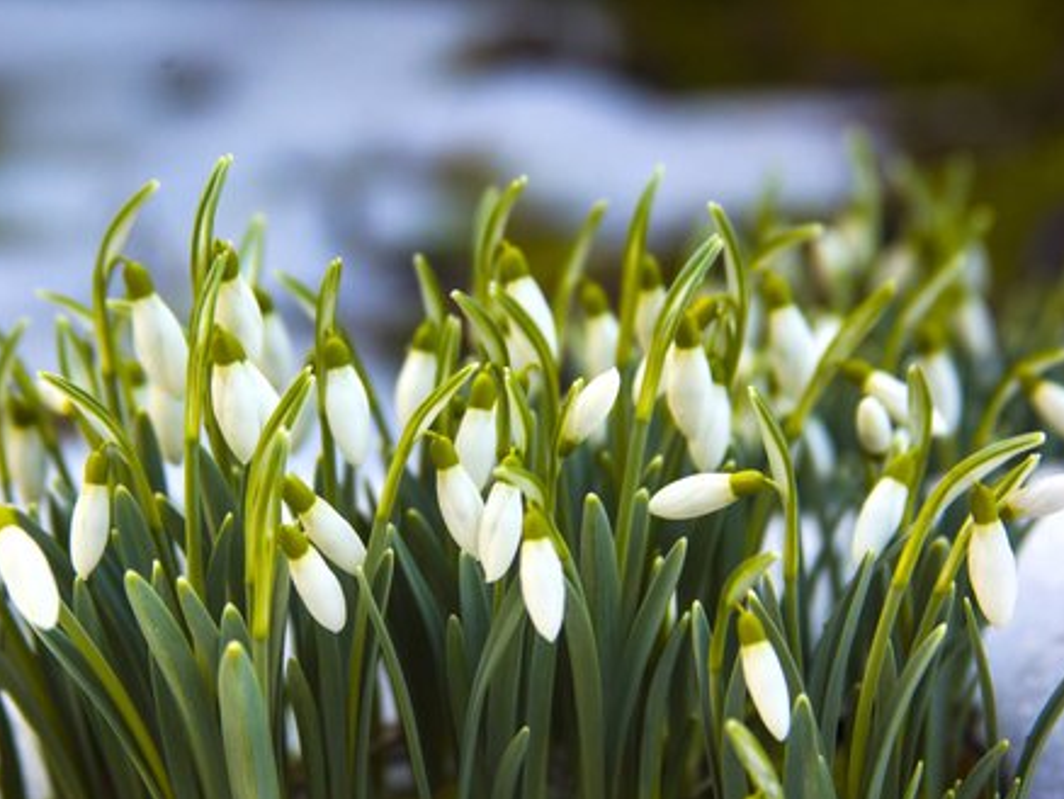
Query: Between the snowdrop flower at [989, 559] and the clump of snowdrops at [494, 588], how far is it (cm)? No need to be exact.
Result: The distance is about 9 cm.
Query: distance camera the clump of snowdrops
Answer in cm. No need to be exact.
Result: Roughly 51 cm from the viewpoint.
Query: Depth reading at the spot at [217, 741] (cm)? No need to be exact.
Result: 50 cm.
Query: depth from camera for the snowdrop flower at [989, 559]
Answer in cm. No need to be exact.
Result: I'd say 47 cm.
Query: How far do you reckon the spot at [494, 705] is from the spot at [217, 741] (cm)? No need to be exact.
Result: Estimated: 5 cm.
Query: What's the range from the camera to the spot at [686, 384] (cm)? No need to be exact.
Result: I'd estimate 50 cm.
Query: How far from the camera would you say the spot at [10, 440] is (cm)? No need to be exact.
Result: 54 cm, roughly.
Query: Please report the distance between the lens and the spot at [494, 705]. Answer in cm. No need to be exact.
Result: 51 cm or so.
